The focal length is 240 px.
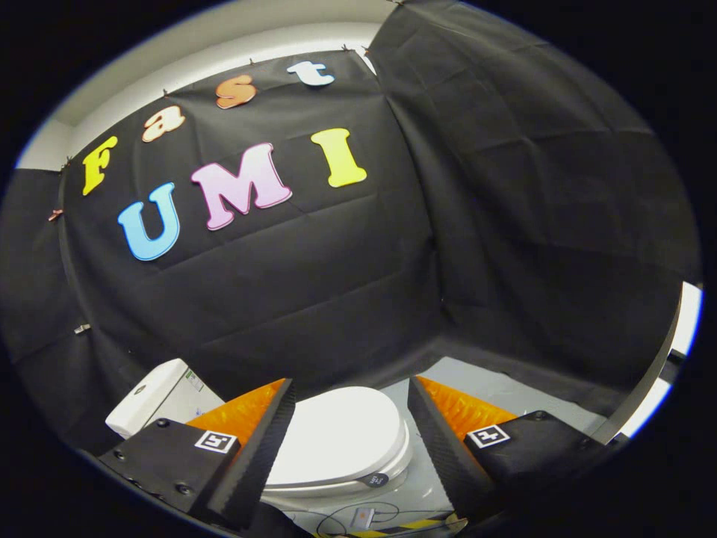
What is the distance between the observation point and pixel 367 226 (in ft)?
3.204

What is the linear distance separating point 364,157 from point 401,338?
0.947 m

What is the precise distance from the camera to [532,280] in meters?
0.677

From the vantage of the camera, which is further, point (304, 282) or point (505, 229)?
point (304, 282)

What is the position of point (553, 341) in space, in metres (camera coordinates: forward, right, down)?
(0.626, 0.694, 0.280)

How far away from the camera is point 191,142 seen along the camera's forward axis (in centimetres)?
79.7

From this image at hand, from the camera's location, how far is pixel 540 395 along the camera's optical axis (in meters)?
0.548

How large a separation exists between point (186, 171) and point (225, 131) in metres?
0.276

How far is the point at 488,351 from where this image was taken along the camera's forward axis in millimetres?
930

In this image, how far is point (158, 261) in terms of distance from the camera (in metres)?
0.758

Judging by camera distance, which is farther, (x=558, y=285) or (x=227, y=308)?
(x=227, y=308)

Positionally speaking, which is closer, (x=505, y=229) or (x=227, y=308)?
(x=505, y=229)

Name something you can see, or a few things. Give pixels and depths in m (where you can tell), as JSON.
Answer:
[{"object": "toilet lid", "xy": [345, 436]}, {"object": "pale floor", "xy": [485, 388], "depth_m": 0.722}, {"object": "thin cable", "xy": [340, 506]}, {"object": "small dark badge", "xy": [378, 479]}, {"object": "white cistern", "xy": [154, 403]}]

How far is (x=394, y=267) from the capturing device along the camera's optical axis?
1.032 meters

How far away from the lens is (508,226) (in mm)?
704

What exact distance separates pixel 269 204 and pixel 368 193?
399mm

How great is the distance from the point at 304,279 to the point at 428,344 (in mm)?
716

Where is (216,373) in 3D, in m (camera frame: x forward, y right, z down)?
(0.858, -0.625, 0.523)
